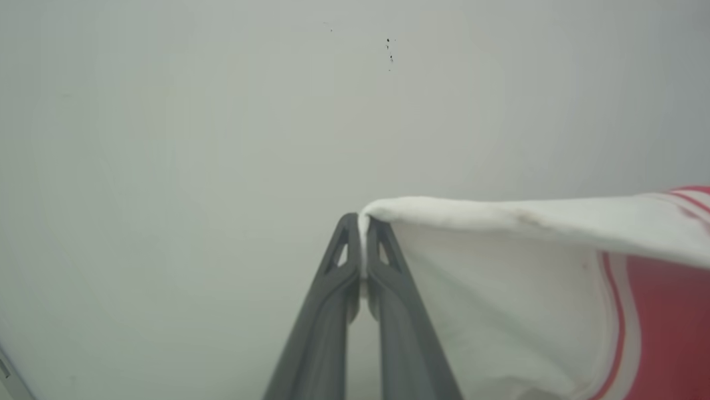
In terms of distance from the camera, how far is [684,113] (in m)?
0.54

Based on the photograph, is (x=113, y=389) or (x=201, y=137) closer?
(x=201, y=137)

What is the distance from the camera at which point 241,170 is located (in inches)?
21.95

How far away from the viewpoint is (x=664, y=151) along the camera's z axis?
556 mm

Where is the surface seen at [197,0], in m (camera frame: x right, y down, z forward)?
(-0.242, -0.307, 0.507)

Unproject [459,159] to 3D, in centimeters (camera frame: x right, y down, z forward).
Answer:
(18.1, -7.0, 55.7)

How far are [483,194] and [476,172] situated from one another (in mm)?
41

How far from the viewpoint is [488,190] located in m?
0.57

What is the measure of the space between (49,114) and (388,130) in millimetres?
551

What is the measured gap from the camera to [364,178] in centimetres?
56.2

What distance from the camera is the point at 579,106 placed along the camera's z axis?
0.54 meters

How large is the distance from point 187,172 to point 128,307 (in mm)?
280

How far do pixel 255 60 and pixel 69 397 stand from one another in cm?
75.0

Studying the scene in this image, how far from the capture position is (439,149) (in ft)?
1.82

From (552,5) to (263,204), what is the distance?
1.923 ft

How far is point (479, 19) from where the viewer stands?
0.51 metres

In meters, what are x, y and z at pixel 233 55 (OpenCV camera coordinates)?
(-0.190, -0.227, 0.523)

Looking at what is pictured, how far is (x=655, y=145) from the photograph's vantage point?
1.817 feet

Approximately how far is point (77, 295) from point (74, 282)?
0.082 ft

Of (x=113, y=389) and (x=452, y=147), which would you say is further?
(x=113, y=389)

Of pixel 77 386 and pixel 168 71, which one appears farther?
pixel 77 386
